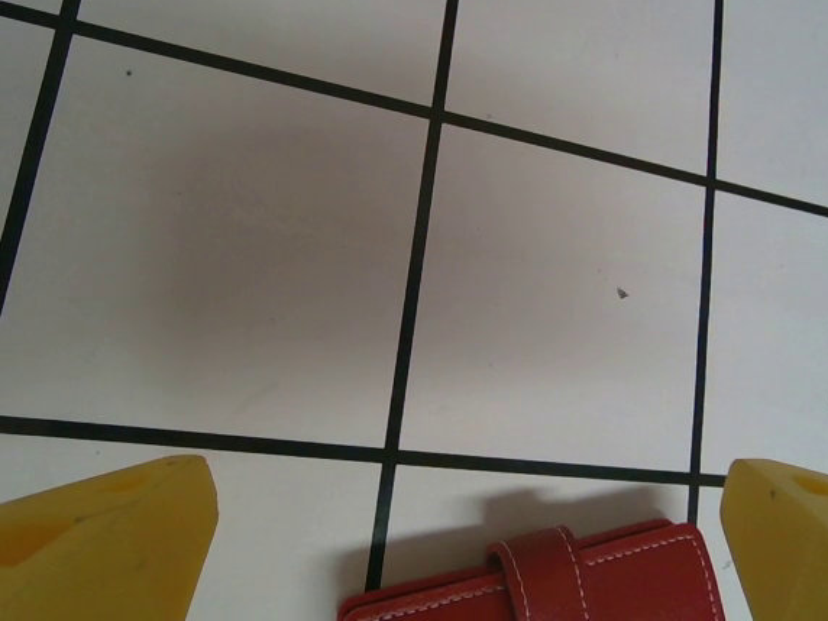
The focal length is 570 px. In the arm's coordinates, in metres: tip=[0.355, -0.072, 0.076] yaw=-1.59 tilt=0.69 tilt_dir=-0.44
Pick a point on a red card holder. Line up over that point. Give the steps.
Red card holder: at (579, 582)
Going straight down, the gripper lands at: (389, 437)
Gap right in the picture ≈ 0.046 m
Gap up in the picture ≈ -0.036 m
Picture right, in the arm's axes = (cos(yaw), sin(yaw)) = (cos(-1.59), sin(-1.59)) = (-0.019, -1.000)
Picture up, in the arm's axes = (-sin(yaw), cos(yaw)) = (1.000, -0.019)
Move = gap right × picture right + gap up × picture up = 0.046 × (-0.019, -1.000) + (-0.036) × (1.000, -0.019) = (-0.037, -0.045) m
Goal = tip + move = (0.355, -0.072) + (-0.037, -0.045) = (0.318, -0.117) m
Distance to move = √((-0.037)² + (-0.045)²) = 0.058 m
Lined up before moving (within 0.02 m)? 0.058 ≥ 0.02, so no
